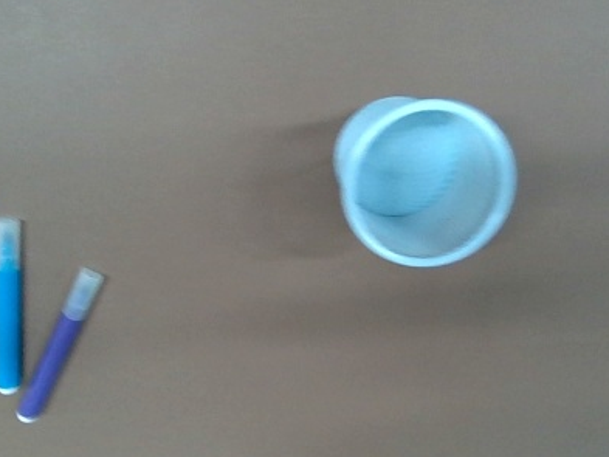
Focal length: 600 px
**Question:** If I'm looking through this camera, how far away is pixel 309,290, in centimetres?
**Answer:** 43.8 cm.

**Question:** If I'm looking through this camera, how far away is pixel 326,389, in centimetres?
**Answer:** 46.0 cm.

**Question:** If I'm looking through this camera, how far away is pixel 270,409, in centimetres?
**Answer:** 46.2 cm.

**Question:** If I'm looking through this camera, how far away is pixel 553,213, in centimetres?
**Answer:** 43.1 cm.

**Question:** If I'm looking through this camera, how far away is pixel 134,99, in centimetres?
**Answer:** 39.8 cm.

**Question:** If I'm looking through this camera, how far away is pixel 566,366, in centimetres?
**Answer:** 46.4 cm.

